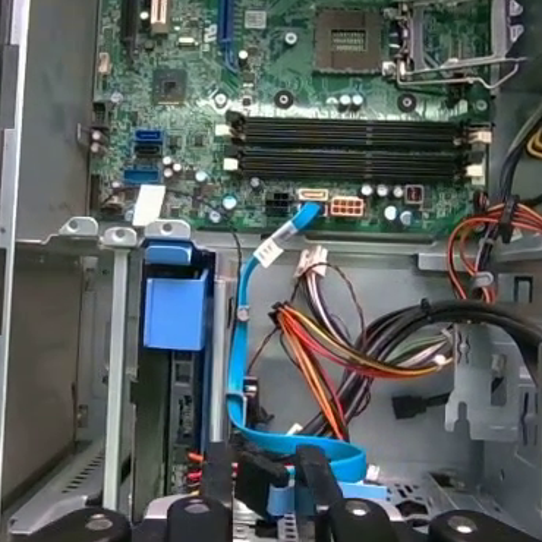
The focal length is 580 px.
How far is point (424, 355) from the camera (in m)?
0.334
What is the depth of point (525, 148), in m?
0.328
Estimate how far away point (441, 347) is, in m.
0.322
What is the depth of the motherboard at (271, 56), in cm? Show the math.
Real size ~ 23.9 cm
Edge pixels: (96, 51), (496, 64)
Apparent size = sqrt((496 - 96)**2 + (64 - 51)**2) = 400 px
Depth = focal length * real size / apparent size = 580 * 23.9 / 400 = 34.7 cm
